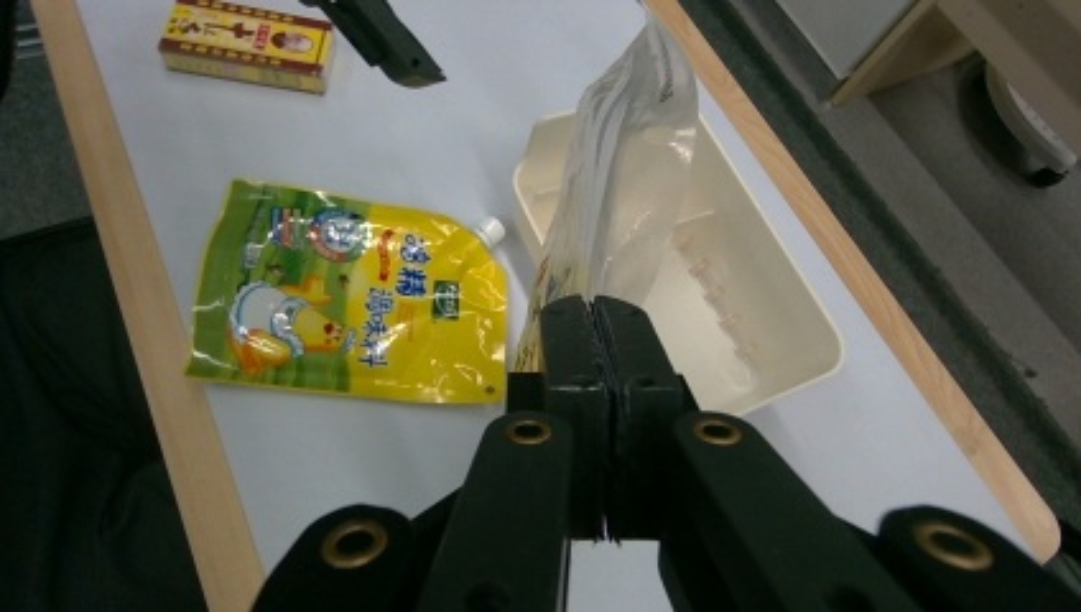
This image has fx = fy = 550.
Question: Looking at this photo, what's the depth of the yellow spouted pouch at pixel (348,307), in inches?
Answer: 14.9 in

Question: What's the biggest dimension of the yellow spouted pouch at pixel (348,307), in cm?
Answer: 20.0 cm

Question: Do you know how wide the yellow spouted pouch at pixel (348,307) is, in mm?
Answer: 139 mm

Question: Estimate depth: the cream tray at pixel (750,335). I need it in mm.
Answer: 422 mm

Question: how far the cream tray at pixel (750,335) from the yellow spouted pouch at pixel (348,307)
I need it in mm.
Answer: 297 mm

